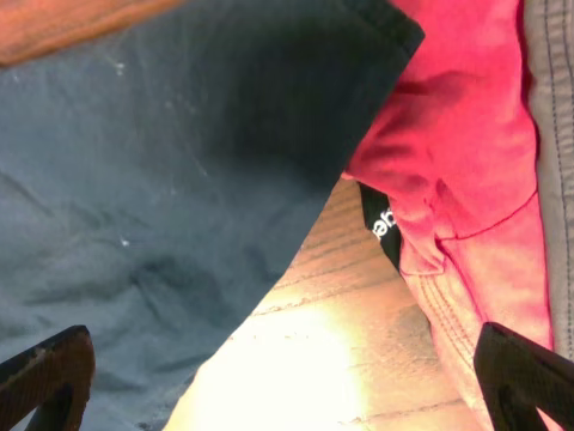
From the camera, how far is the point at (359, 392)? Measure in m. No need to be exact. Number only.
0.20
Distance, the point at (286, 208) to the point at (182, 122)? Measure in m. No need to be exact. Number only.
0.07
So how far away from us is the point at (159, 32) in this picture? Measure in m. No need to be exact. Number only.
0.19
